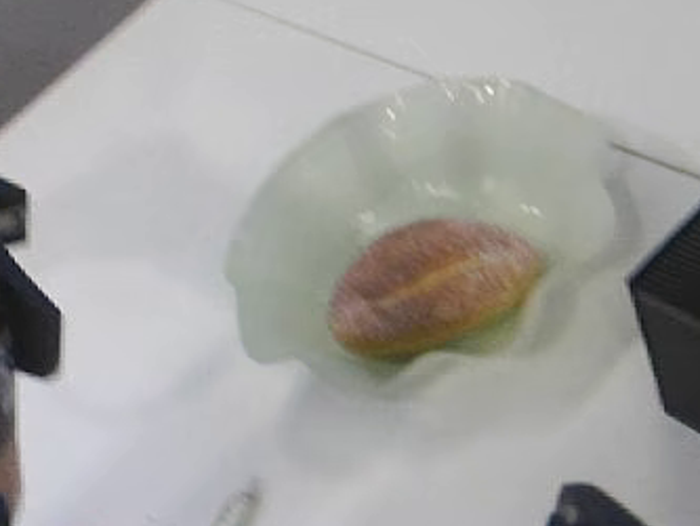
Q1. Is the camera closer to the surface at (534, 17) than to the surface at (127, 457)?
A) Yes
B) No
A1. B

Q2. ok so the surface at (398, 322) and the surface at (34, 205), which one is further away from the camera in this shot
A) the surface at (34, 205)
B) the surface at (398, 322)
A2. A

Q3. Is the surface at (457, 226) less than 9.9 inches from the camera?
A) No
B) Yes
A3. A

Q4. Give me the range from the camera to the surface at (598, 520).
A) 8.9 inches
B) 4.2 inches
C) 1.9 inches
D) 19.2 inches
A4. B

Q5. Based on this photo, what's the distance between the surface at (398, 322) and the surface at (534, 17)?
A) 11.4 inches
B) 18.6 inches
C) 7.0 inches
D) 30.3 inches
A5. A

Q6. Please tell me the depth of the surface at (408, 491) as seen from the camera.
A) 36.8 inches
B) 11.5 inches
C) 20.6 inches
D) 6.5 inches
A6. C

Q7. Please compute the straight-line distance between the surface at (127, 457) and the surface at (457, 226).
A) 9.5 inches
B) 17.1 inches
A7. A

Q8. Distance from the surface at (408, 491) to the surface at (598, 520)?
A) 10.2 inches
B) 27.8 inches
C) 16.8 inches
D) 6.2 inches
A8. C

